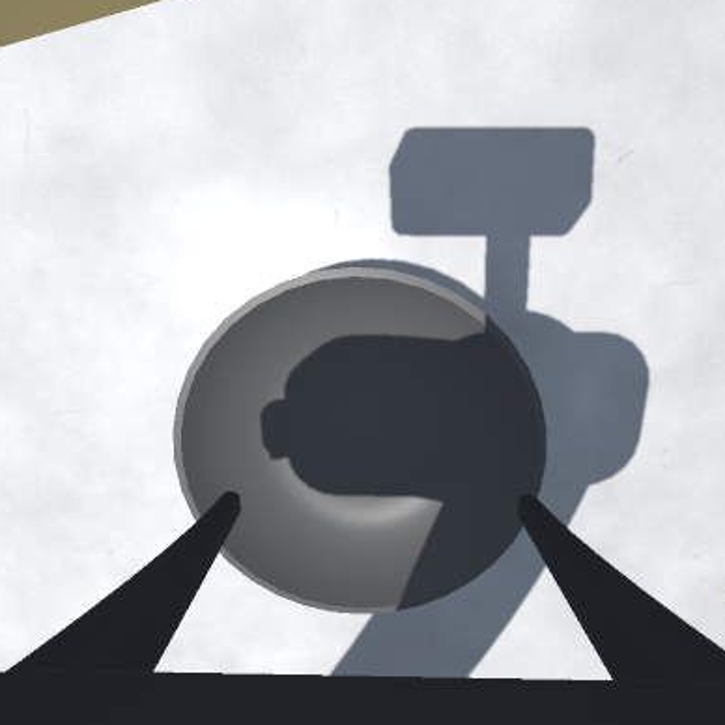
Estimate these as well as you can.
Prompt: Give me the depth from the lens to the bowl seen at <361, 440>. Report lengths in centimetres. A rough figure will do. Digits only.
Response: 19

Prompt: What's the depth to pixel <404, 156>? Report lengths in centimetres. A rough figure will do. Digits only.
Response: 17

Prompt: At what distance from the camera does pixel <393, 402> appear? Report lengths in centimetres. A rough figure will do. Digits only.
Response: 19

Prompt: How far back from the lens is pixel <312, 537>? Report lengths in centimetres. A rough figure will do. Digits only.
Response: 19

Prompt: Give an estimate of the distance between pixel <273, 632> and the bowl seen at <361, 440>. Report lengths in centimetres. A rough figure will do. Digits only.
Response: 12

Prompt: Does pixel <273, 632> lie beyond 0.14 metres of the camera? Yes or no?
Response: yes

